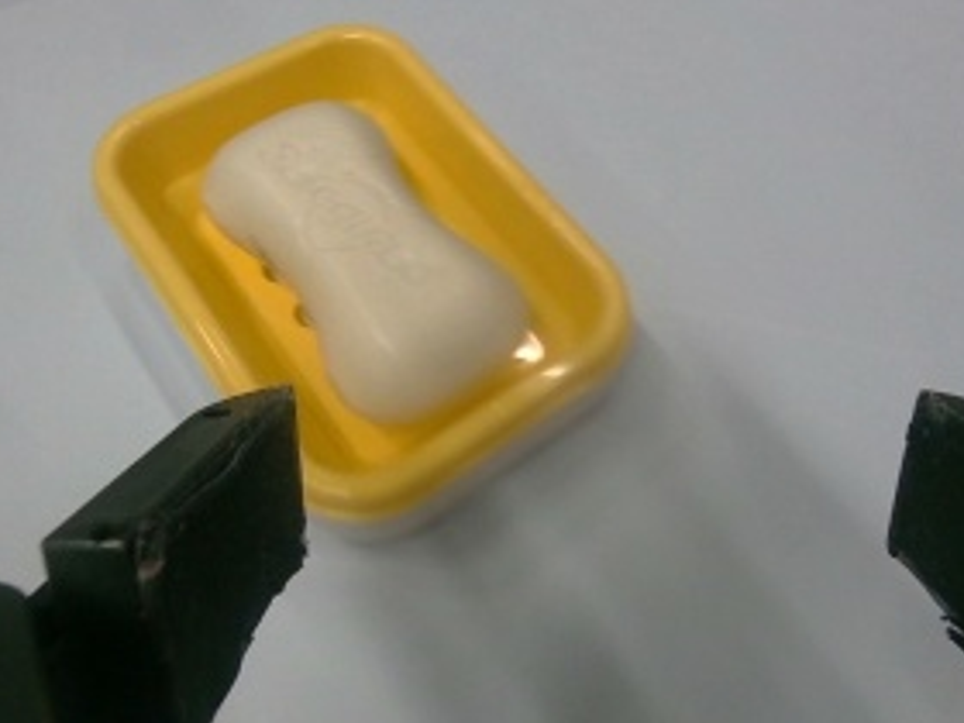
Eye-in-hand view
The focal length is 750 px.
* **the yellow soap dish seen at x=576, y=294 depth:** 7.5 in.
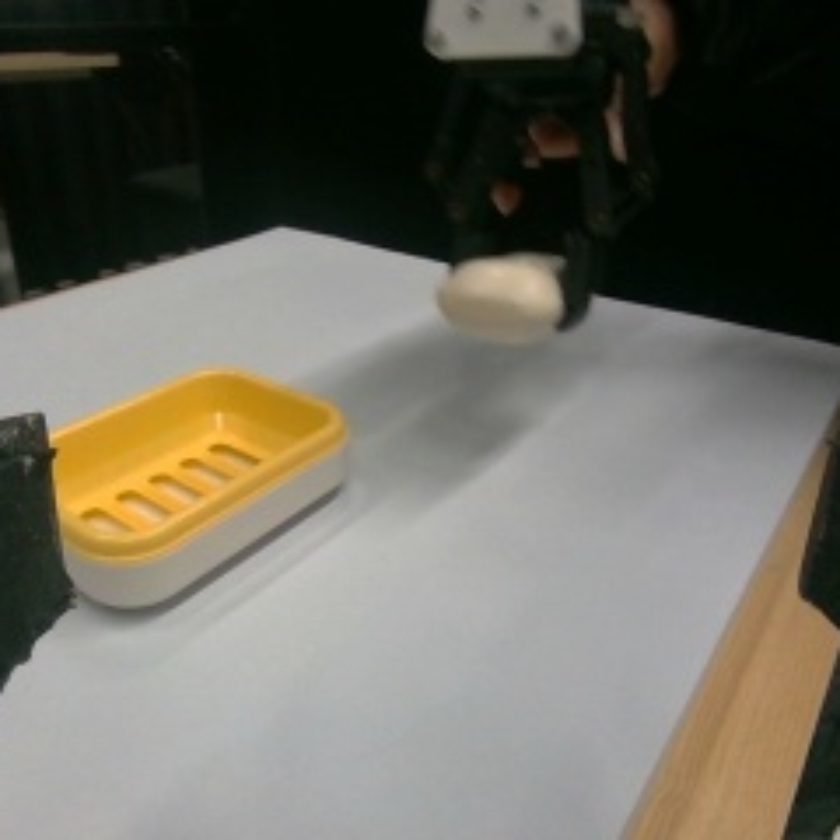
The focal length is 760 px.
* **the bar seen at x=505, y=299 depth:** 11.7 in.
